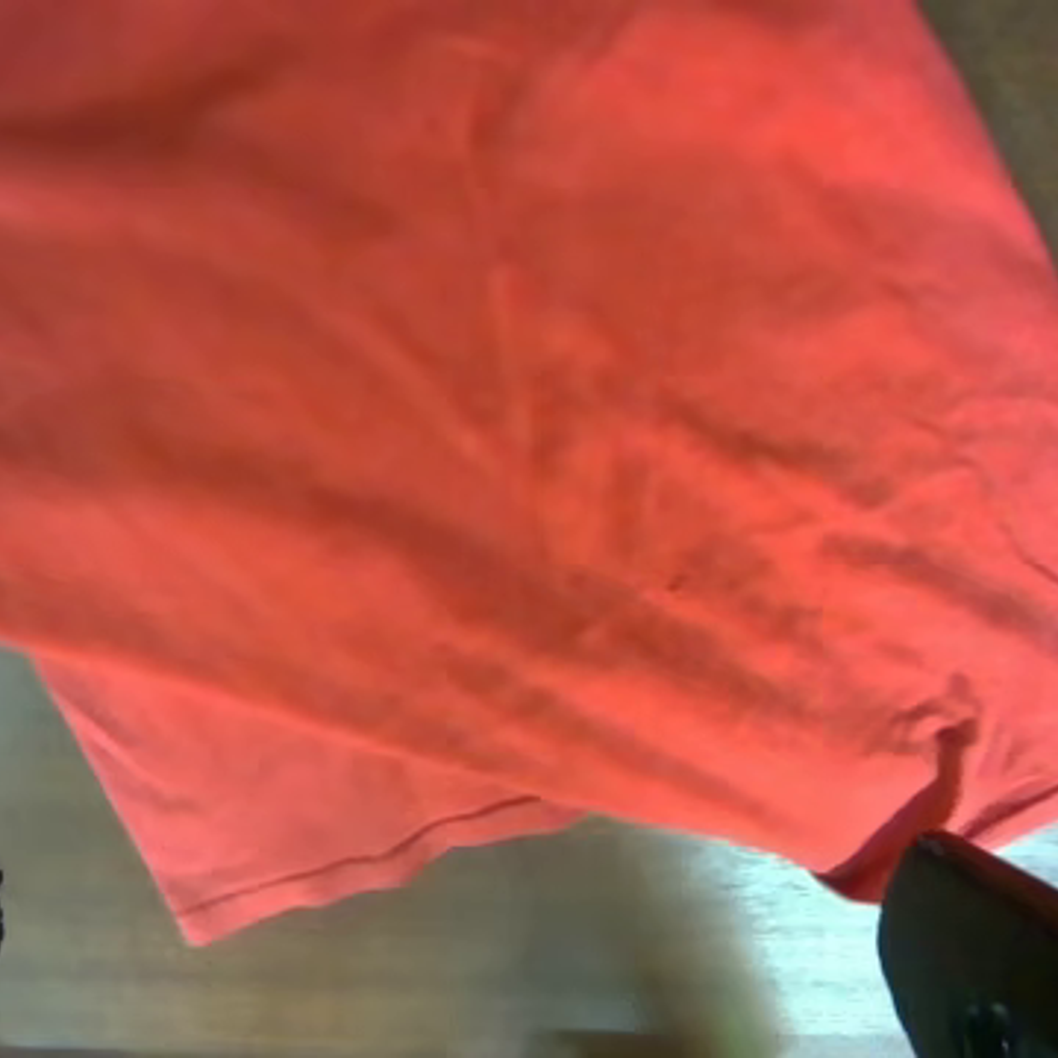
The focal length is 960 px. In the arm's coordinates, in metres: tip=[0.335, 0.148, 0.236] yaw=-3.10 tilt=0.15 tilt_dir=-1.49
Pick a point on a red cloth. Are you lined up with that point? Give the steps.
Red cloth: at (436, 371)
Where the gripper would land: (447, 431)
Gap right in the image ≈ -0.003 m
Gap up in the image ≈ 0.020 m
Image right, in the arm's axes = (cos(yaw), sin(yaw)) = (cos(-3.10), sin(-3.10)) = (-0.999, -0.042)
Image up, in the arm's axes = (-sin(yaw), cos(yaw)) = (0.042, -0.999)
Move = gap right × image right + gap up × image up = -0.003 × (-0.999, -0.042) + 0.020 × (0.042, -0.999) = (0.004, -0.020) m
New position = tip + move = (0.335, 0.148) + (0.004, -0.020) = (0.339, 0.128) m
Distance to move = √(0.004² + (-0.020)²) = 0.02040 m
Lined up (within 0.02 m)? 0.02040 ≥ 0.02, so no
